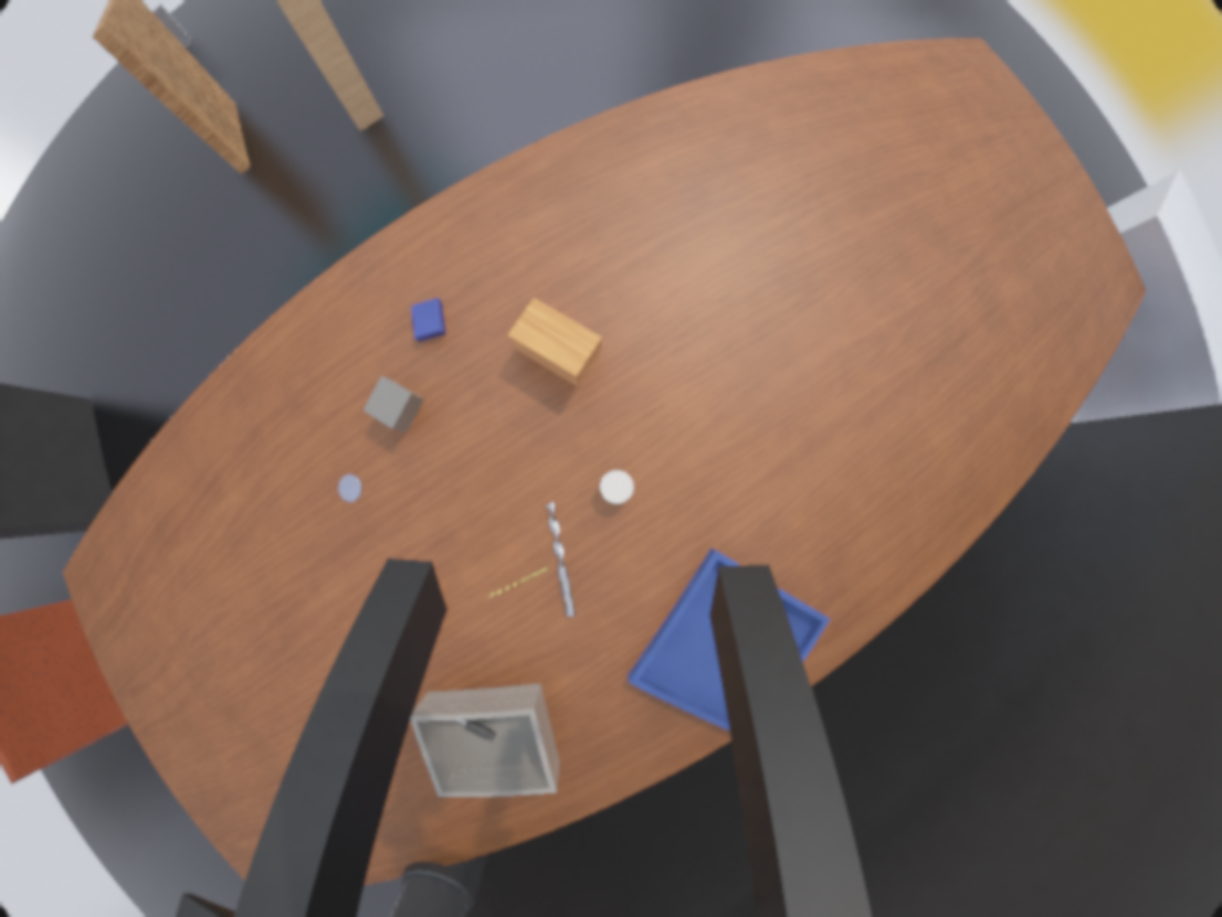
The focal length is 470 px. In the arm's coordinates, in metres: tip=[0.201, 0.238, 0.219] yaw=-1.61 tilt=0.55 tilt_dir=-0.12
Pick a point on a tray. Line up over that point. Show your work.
Tray: at (690, 650)
Where the gripper would land: (588, 507)
Gap right in the picture ≈ 0.088 m
Gap up in the picture ≈ -0.126 m
Picture right, in the arm's axes = (cos(yaw), sin(yaw)) = (cos(-1.61), sin(-1.61)) = (-0.039, -0.999)
Picture up, in the arm's axes = (-sin(yaw), cos(yaw)) = (0.999, -0.039)
Move = gap right · picture right + gap up · picture up = 0.088 · (-0.039, -0.999) + (-0.126) · (0.999, -0.039) = (-0.129, -0.083) m
New position = tip + move = (0.201, 0.238) + (-0.129, -0.083) = (0.072, 0.155) m
Length of the move = √((-0.129)² + (-0.083)²) = 0.153 m
Lined up to begin with (within 0.02 m)? 0.153 ≥ 0.02, so no
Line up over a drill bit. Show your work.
Drill bit: at (562, 566)
Where the gripper would land: (588, 507)
Gap right in the picture ≈ -0.021 m
Gap up in the picture ≈ -0.048 m
Picture right, in the arm's axes = (cos(yaw), sin(yaw)) = (cos(-1.61), sin(-1.61)) = (-0.039, -0.999)
Picture up, in the arm's axes = (-sin(yaw), cos(yaw)) = (0.999, -0.039)
Move = gap right · picture right + gap up · picture up = -0.021 · (-0.039, -0.999) + (-0.048) · (0.999, -0.039) = (-0.047, 0.023) m
New position = tip + move = (0.201, 0.238) + (-0.047, 0.023) = (0.154, 0.261) m
Length of the move = √((-0.047)² + 0.023²) = 0.052 m
Lined up to begin with (within 0.02 m)? 0.052 ≥ 0.02, so no
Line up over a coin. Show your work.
Coin: at (350, 488)
Where the gripper would land: (588, 507)
Gap right in the picture ≈ -0.214 m
Gap up in the picture ≈ 0.014 m
Picture right, in the arm's axes = (cos(yaw), sin(yaw)) = (cos(-1.61), sin(-1.61)) = (-0.039, -0.999)
Picture up, in the arm's axes = (-sin(yaw), cos(yaw)) = (0.999, -0.039)
Move = gap right · picture right + gap up · picture up = -0.214 · (-0.039, -0.999) + 0.014 · (0.999, -0.039) = (0.022, 0.213) m
New position = tip + move = (0.201, 0.238) + (0.022, 0.213) = (0.223, 0.451) m
Length of the move = √(0.022² + 0.213²) = 0.214 m
Lined up to begin with (within 0.02 m)? 0.214 ≥ 0.02, so no
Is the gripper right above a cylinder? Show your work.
Cylinder: at (617, 486)
Where the gripper would land: (588, 507)
Gap right in the picture ≈ 0.023 m
Gap up in the picture ≈ 0.019 m
Picture right, in the arm's axes = (cos(yaw), sin(yaw)) = (cos(-1.61), sin(-1.61)) = (-0.039, -0.999)
Picture up, in the arm's axes = (-sin(yaw), cos(yaw)) = (0.999, -0.039)
Move = gap right · picture right + gap up · picture up = 0.023 · (-0.039, -0.999) + 0.019 · (0.999, -0.039) = (0.018, -0.024) m
New position = tip + move = (0.201, 0.238) + (0.018, -0.024) = (0.219, 0.214) m
Length of the move = √(0.018² + (-0.024)²) = 0.030 m
Lined up (within 0.02 m)? 0.030 ≥ 0.02, so no
